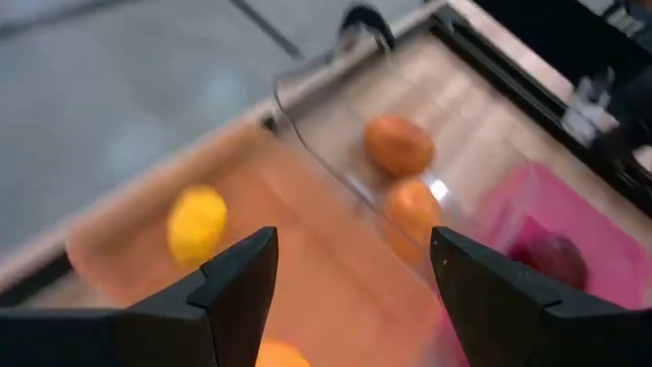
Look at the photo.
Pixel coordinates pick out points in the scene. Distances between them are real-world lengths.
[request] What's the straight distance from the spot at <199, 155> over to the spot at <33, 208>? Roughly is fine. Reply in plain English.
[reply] They're about 111 cm apart.
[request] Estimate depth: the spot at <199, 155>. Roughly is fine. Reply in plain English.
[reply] That's 30 cm.
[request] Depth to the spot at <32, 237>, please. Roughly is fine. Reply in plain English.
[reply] Looks like 101 cm.
